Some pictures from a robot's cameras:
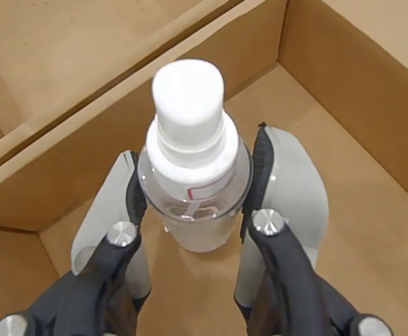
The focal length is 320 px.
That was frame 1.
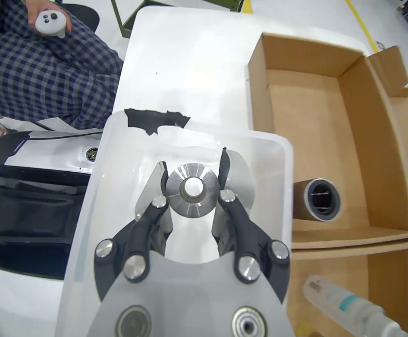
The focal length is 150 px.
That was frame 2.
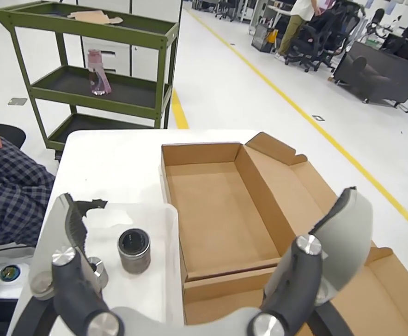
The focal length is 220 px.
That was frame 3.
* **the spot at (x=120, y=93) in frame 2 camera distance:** 27.0 centimetres
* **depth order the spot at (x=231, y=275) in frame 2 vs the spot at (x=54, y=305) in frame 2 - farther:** the spot at (x=54, y=305) in frame 2
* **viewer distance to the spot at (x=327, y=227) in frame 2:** 23.0 centimetres
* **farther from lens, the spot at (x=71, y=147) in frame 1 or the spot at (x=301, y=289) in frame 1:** the spot at (x=71, y=147) in frame 1
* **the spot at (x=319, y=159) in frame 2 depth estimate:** 25.8 centimetres
